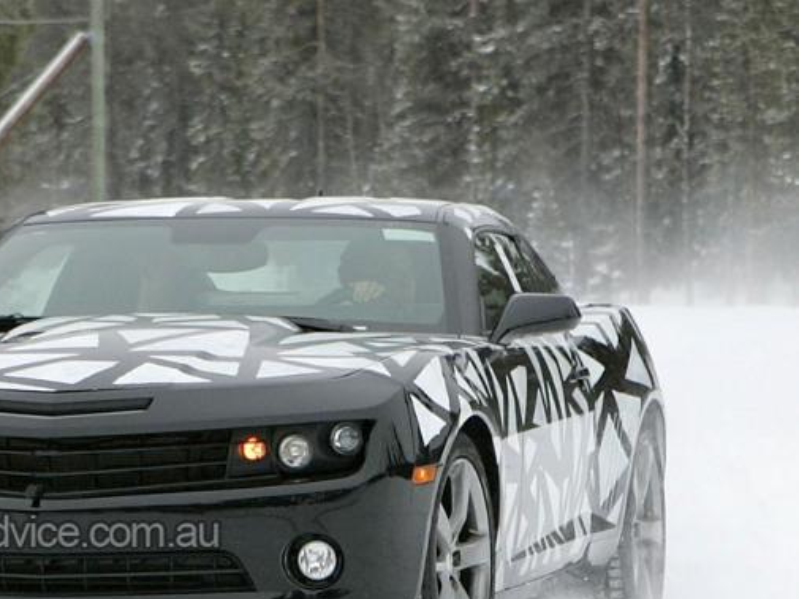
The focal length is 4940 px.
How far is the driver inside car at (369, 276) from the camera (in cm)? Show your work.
Edges: (337, 272), (413, 272)
Real size: about 23.7 cm
Apparent size = 413 - 337 = 76 px
Distance = focal length * real size / apparent size = 4940 * 23.7 / 76 = 1540.5 cm
